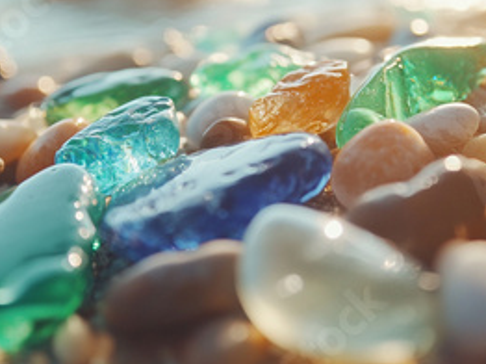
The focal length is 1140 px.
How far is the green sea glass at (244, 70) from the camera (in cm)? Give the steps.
Opposite edges: (189, 85), (314, 57)
Actual size ≈ 2.9 cm
Size in pixels = √((314 - 189)² + (85 - 57)²) = 128 px
Depth = focal length × actual size / size in pixels = 1140 × 2.9 / 128 = 25.8 cm
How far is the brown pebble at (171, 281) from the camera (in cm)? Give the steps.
Opposite edges: (102, 306), (235, 275)
Actual size ≈ 2.0 cm
Size in pixels = √((235 - 102)² + (306 - 275)²) = 137 px
Depth = focal length × actual size / size in pixels = 1140 × 2.0 / 137 = 16.6 cm
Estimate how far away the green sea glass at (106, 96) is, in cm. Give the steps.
Opposite edges: (42, 106), (185, 80)
Actual size ≈ 3.2 cm
Size in pixels = √((185 - 42)² + (106 - 80)²) = 145 px
Depth = focal length × actual size / size in pixels = 1140 × 3.2 / 145 = 25.2 cm
